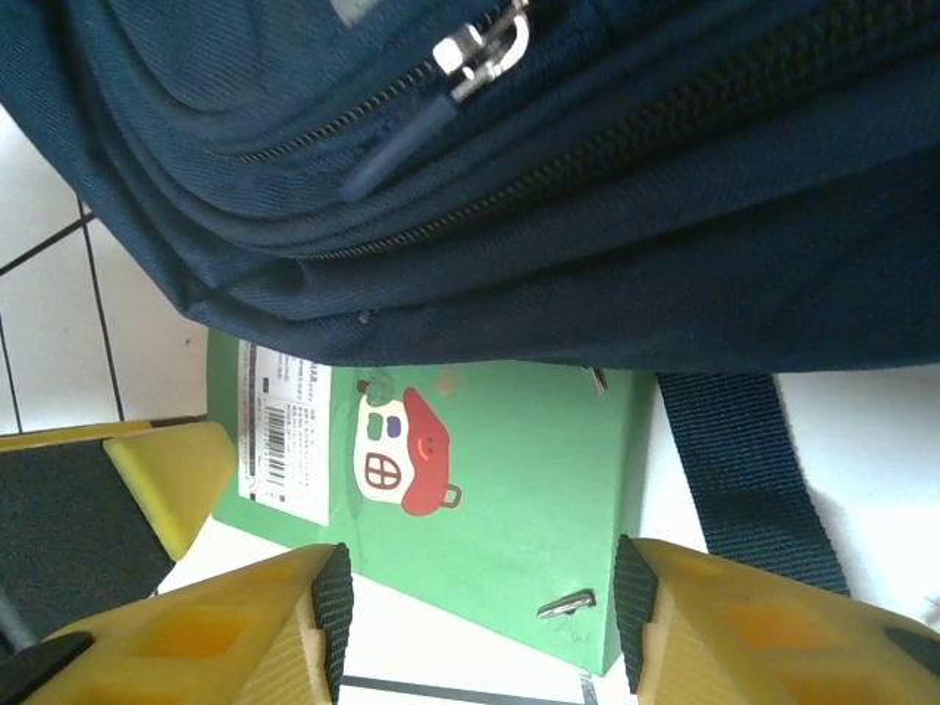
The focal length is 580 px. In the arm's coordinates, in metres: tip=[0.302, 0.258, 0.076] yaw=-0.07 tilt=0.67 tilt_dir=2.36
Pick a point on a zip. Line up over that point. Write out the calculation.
Zip: at (827, 43)
Going straight down, the gripper lands at: (589, 497)
Offset right in the picture ≈ 0.047 m
Offset up in the picture ≈ 0.069 m
Picture right, in the arm's axes = (cos(yaw), sin(yaw)) = (cos(-0.07), sin(-0.07)) = (0.998, -0.070)
Picture up, in the arm's axes = (-sin(yaw), cos(yaw)) = (0.070, 0.998)
Move = offset right * picture right + offset up * picture up = 0.047 * (0.998, -0.070) + 0.069 * (0.070, 0.998) = (0.052, 0.066) m
New position = tip + move = (0.302, 0.258) + (0.052, 0.066) = (0.354, 0.324) m
Distance to move = sqrt(0.052^2 + 0.066^2) = 0.084 m
Already lined up (within 0.02 m)? 0.084 >= 0.02, so no
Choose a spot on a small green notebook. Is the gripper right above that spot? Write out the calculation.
Small green notebook: at (478, 488)
Going straight down, the gripper lands at: (589, 497)
Offset right in the picture ≈ -0.029 m
Offset up in the picture ≈ -0.001 m
Picture right, in the arm's axes = (cos(yaw), sin(yaw)) = (cos(-0.07), sin(-0.07)) = (0.998, -0.070)
Picture up, in the arm's axes = (-sin(yaw), cos(yaw)) = (0.070, 0.998)
Move = offset right * picture right + offset up * picture up = -0.029 * (0.998, -0.070) + (-0.001) * (0.070, 0.998) = (-0.029, 0.001) m
New position = tip + move = (0.302, 0.258) + (-0.029, 0.001) = (0.273, 0.259) m
Distance to move = sqrt((-0.029)^2 + 0.001^2) = 0.029 m
Lined up (within 0.02 m)? 0.029 >= 0.02, so no
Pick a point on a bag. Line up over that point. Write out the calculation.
Bag: at (680, 184)
Going straight down, the gripper lands at: (589, 497)
Offset right in the picture ≈ 0.031 m
Offset up in the picture ≈ 0.057 m
Picture right, in the arm's axes = (cos(yaw), sin(yaw)) = (cos(-0.07), sin(-0.07)) = (0.998, -0.070)
Picture up, in the arm's axes = (-sin(yaw), cos(yaw)) = (0.070, 0.998)
Move = offset right * picture right + offset up * picture up = 0.031 * (0.998, -0.070) + 0.057 * (0.070, 0.998) = (0.035, 0.055) m
New position = tip + move = (0.302, 0.258) + (0.035, 0.055) = (0.337, 0.313) m
Distance to move = sqrt(0.035^2 + 0.055^2) = 0.065 m
Already lined up (within 0.02 m)? 0.065 >= 0.02, so no
